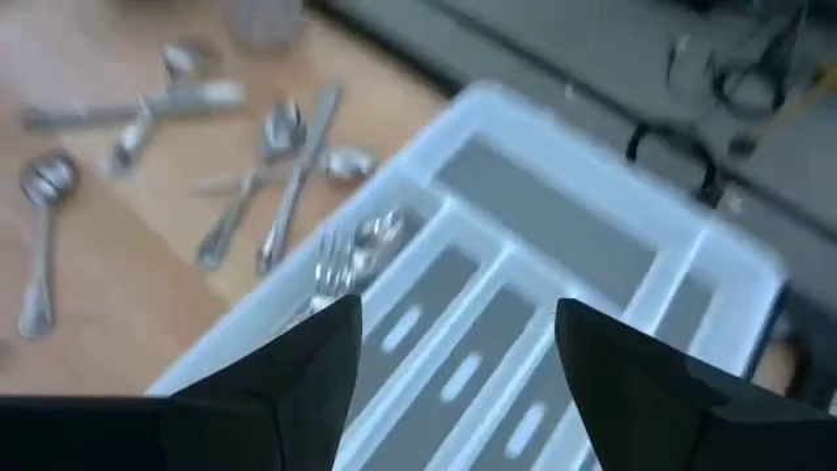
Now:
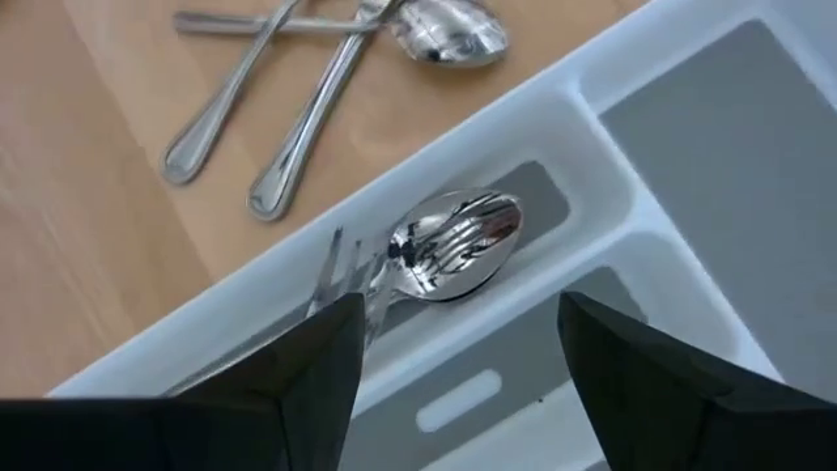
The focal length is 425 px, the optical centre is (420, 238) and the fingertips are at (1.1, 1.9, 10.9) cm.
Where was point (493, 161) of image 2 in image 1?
[381, 207]
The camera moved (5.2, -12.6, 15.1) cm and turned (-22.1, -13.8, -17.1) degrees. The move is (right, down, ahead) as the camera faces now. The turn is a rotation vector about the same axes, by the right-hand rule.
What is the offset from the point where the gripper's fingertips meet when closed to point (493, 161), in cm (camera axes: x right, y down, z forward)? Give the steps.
Match in image 1: (381, 207)
Lens distortion: small
With the camera's turn undone = (381, 207) rotated by (22.1, 13.8, 17.1) degrees = (524, 33)
Disparity in y = 33 - 161 = -128 px
Pixels from centre = 33 - 238 = -205 px
Depth = (focal length · move down - pixels from centre · move ahead) / disparity = (425 · (-12.6) - (-205) · 15.1) / (-128) = (-5355 - (-3095.5)) / (-128) = -2259.5 / (-128) = 17.7 cm
Right of the camera = (x - centre x) · depth / focal length = (493 - 420) · 17.7 / 425 = 3.0 cm
Down from the camera = (y - centre y) · depth / focal length = (161 - 238) · 17.7 / 425 = -3.2 cm
From the fingertips = (right, down, depth) - fingertips = (3.0, -3.2, 17.7) - (1.1, 1.9, 10.9) = (1.9, -5.1, 6.8) cm
Would closing now pinch that exact spot? no
